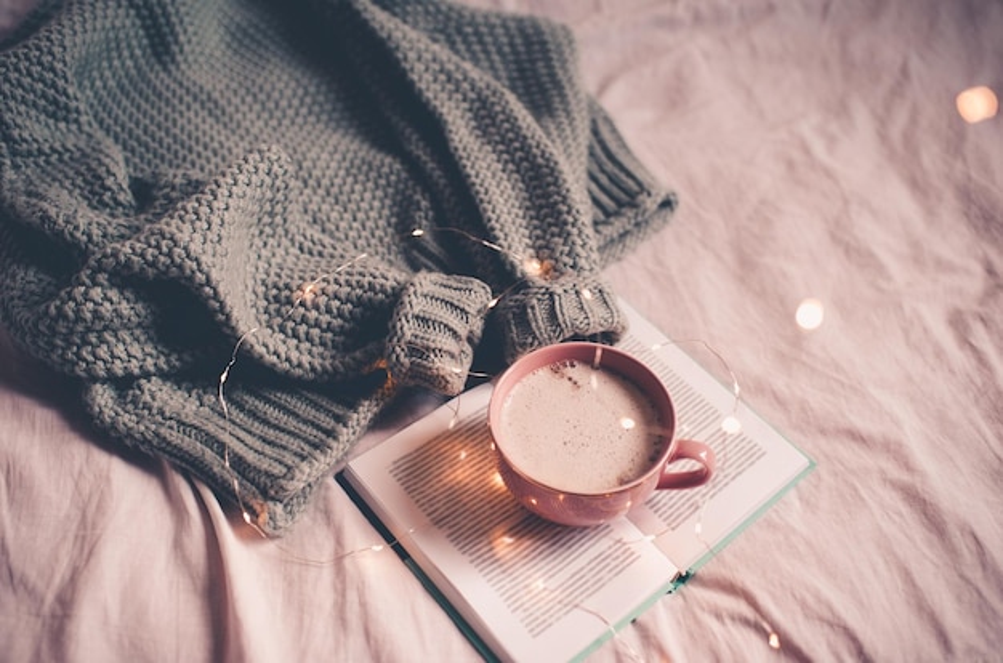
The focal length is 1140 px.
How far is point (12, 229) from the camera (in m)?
0.69
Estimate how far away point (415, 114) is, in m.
0.78
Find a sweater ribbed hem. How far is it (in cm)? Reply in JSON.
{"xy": [245, 433], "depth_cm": 66.0}
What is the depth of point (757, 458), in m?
0.66
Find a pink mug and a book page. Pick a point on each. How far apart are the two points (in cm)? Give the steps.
Pink mug: at (579, 420), depth ≈ 61.6 cm
Book page: at (733, 450), depth ≈ 66.8 cm
Gap in the image plane ≈ 9.6 cm
Depth gap = 66.8 − 61.6 = 5.2 cm
Straight-line distance = √(gap in the image plane² + depth gap²) = √(9.6² + 5.2²) = 10.9 cm
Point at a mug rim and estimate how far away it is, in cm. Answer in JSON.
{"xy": [576, 353], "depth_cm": 63.6}
